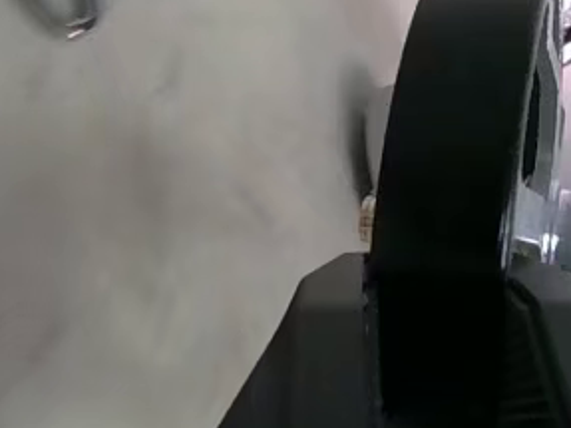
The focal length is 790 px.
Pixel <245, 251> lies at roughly 20.1 cm from the camera.
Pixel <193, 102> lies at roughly 19.8 cm from the camera.
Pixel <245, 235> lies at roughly 20.3 cm from the camera.
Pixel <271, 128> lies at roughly 23.4 cm from the camera.
